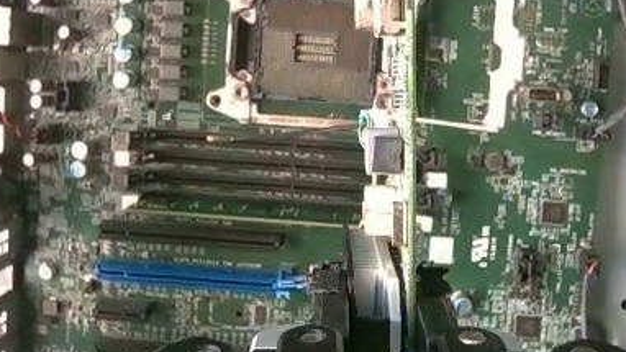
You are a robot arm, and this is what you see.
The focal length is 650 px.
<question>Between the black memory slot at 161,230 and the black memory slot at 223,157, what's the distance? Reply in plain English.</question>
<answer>Close to 0.046 metres.</answer>
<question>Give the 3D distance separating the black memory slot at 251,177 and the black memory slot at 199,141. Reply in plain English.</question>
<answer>About 0.031 metres, straight-line.</answer>
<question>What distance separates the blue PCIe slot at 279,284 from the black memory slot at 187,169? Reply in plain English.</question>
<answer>I'd say 0.071 metres.</answer>
